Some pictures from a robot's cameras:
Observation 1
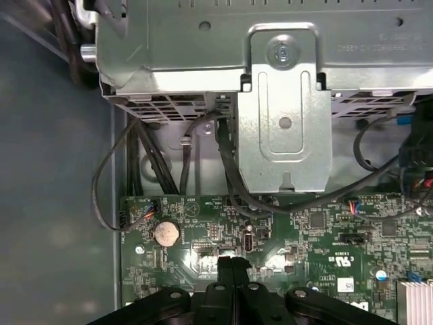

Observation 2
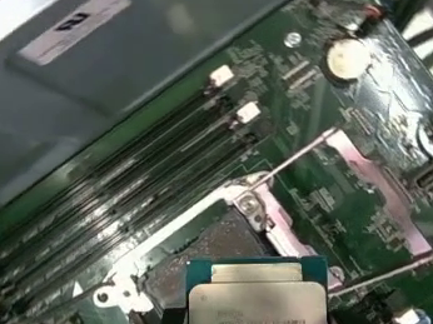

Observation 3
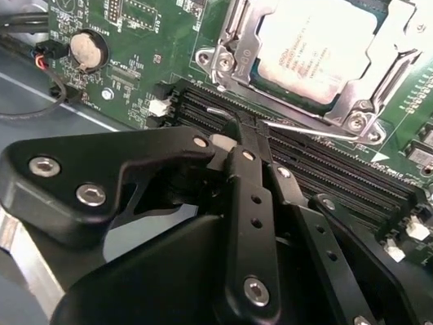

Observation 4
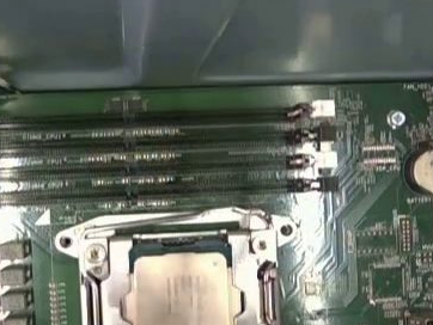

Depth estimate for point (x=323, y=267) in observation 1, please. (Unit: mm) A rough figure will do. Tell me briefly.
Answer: Its depth is about 218 mm.
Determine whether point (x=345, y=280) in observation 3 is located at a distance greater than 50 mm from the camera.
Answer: Yes
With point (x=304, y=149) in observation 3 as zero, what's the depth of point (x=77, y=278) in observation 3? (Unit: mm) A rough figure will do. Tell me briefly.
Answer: My estimate is -108 mm.
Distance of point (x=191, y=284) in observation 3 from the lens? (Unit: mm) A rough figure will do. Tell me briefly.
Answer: I'd estimate 67 mm.
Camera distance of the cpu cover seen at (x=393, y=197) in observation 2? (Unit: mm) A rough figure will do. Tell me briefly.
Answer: Roughly 234 mm.
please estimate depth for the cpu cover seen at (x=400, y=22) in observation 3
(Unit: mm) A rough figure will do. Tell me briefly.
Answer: About 123 mm.
